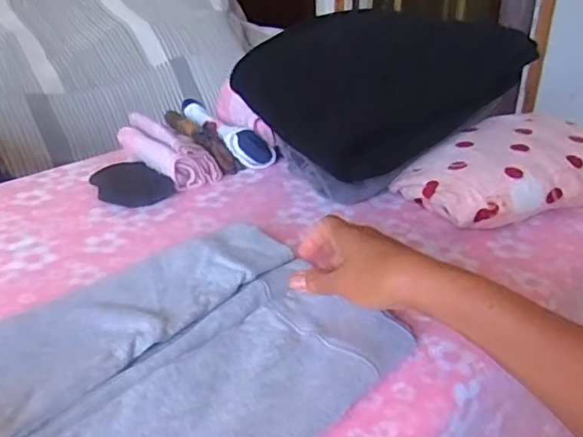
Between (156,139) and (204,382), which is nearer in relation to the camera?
(204,382)

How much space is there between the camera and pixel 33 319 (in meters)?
0.466

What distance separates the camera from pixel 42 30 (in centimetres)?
153.6

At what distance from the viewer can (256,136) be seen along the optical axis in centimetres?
76.6

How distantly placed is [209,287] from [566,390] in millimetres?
290

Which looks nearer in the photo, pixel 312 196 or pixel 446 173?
pixel 446 173

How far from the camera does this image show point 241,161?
772mm

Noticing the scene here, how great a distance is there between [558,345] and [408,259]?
11.1 cm

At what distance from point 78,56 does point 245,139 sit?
0.984m

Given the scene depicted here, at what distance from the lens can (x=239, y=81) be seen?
775 mm

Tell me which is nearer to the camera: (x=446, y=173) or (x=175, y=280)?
(x=175, y=280)

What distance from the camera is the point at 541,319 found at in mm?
371

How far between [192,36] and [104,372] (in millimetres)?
1549

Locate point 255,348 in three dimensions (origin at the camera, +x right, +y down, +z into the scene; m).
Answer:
(-0.027, 0.098, 0.430)

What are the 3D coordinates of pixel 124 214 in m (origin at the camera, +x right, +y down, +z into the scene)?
(-0.196, -0.005, 0.669)

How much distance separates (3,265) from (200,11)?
1.559 meters

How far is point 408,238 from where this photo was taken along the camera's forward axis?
61.7 cm

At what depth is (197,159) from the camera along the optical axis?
71.4 cm

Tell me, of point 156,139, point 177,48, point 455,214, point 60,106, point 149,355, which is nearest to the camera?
point 149,355

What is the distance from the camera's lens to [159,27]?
1.706 metres

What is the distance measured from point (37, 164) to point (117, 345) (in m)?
1.034

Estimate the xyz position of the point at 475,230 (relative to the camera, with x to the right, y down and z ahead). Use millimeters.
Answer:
(202, 13, 628)

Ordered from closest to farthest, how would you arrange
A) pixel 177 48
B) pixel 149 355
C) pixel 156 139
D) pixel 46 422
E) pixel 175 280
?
pixel 46 422, pixel 149 355, pixel 175 280, pixel 156 139, pixel 177 48
